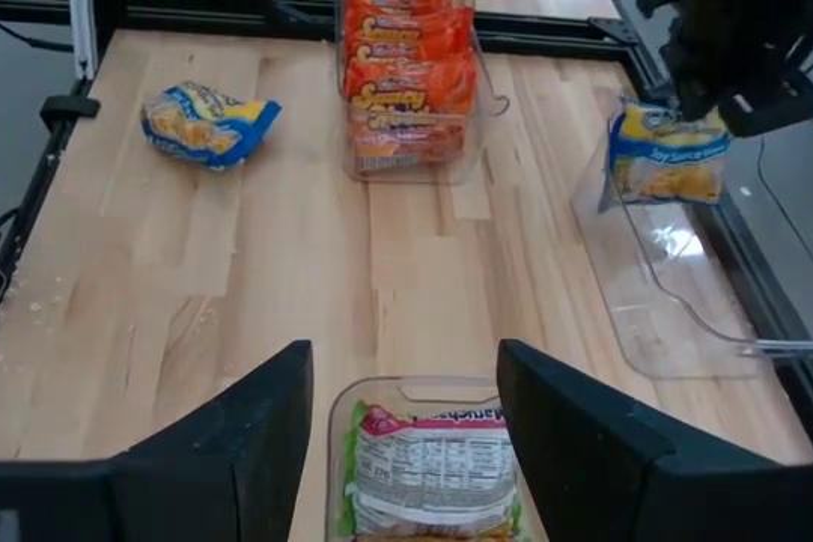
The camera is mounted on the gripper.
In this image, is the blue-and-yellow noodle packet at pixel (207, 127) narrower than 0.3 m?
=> yep
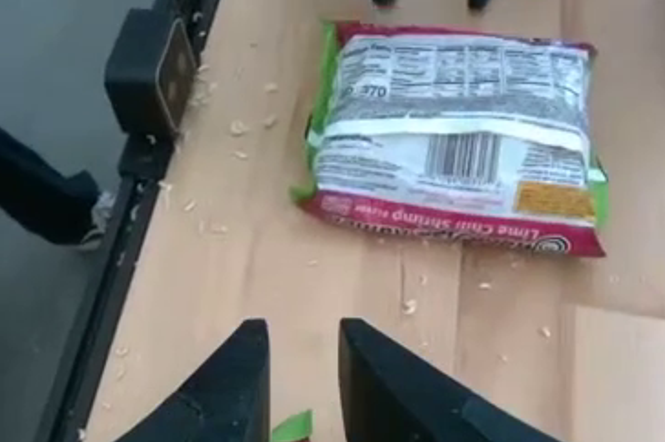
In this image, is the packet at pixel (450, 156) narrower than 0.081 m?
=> nope
